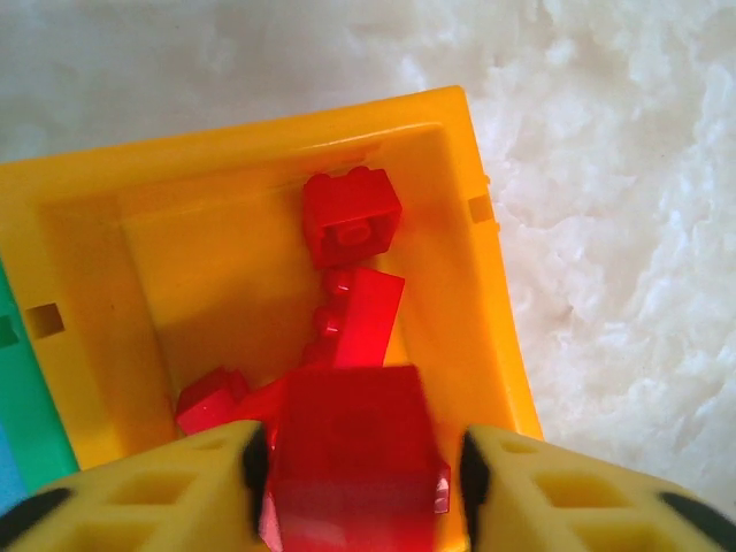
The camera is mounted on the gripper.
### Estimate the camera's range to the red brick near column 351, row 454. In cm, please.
~8.2cm

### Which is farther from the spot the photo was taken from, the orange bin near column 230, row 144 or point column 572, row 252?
point column 572, row 252

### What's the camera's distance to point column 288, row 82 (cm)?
~18.6cm

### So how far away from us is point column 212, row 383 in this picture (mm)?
~165mm

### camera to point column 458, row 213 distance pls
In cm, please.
~12.9cm

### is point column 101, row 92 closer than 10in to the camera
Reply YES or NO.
YES

